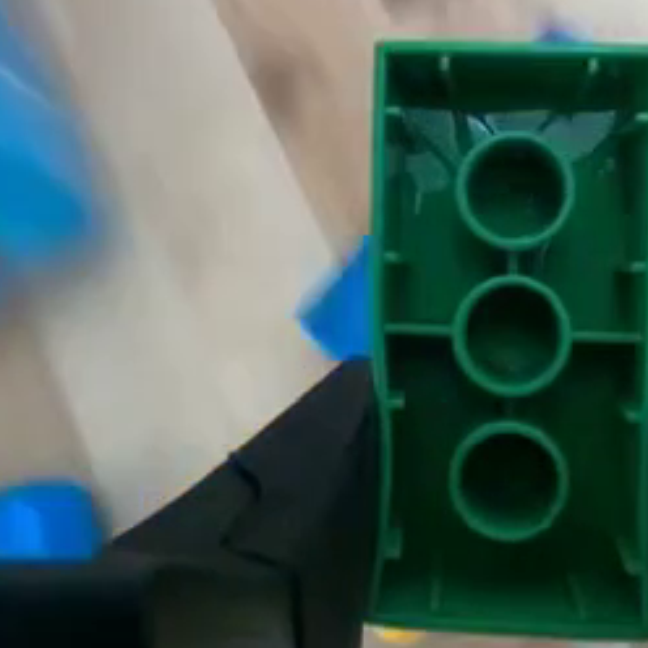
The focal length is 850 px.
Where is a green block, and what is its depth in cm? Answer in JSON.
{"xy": [516, 262], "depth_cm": 9.6}
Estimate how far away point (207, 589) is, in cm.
4.3
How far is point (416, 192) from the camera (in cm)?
10.3
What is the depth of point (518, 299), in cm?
9.7
